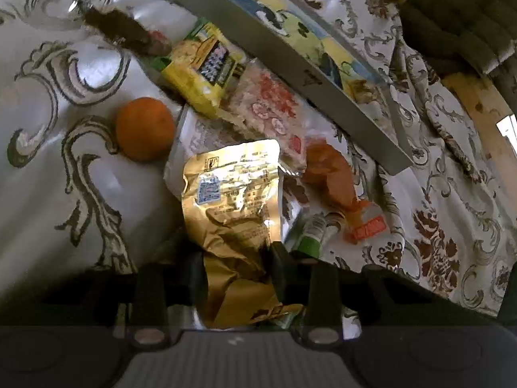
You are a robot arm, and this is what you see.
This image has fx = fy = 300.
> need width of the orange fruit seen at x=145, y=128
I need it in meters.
0.033m
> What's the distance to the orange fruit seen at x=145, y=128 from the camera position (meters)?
0.144m
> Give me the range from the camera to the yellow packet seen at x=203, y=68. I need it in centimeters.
20.3cm
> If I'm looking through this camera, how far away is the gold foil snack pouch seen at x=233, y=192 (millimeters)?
140mm
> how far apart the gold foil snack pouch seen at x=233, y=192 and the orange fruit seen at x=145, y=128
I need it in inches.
2.2in
